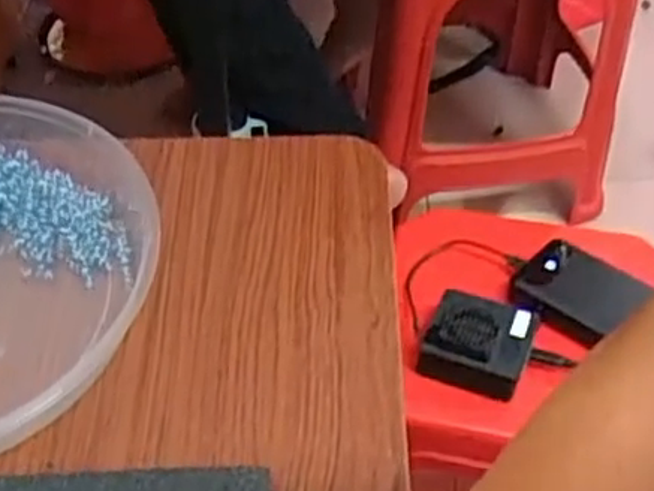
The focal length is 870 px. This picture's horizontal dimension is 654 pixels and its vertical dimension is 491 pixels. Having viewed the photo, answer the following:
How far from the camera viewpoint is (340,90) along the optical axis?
1.192 metres

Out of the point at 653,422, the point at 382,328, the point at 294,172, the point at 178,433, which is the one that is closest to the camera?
the point at 653,422

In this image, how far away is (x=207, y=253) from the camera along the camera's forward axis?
43.3 cm

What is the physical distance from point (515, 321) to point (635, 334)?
373 mm

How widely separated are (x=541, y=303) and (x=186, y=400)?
0.440 m

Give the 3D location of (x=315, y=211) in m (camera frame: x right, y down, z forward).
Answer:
(-0.007, -0.017, 0.463)

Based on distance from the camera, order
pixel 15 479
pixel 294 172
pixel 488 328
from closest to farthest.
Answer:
pixel 15 479
pixel 294 172
pixel 488 328

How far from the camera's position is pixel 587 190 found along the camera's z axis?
1.204 metres

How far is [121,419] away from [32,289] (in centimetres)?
8.9

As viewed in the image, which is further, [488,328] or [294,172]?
[488,328]

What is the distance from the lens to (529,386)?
27.66 inches

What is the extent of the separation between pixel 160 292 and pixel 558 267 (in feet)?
1.446

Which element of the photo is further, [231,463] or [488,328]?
[488,328]

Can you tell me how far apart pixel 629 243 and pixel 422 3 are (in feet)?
1.326

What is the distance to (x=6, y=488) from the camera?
1.084 feet

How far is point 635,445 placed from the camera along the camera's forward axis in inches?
11.47

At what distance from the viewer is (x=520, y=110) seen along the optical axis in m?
1.409

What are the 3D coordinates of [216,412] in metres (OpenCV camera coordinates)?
(-0.048, 0.073, 0.374)

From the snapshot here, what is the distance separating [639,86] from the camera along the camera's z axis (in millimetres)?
1571

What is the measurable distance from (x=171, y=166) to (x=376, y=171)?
0.112m

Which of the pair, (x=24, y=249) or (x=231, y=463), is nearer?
(x=231, y=463)

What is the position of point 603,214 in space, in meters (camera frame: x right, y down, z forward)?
(0.363, -0.037, 1.235)

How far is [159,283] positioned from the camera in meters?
0.413
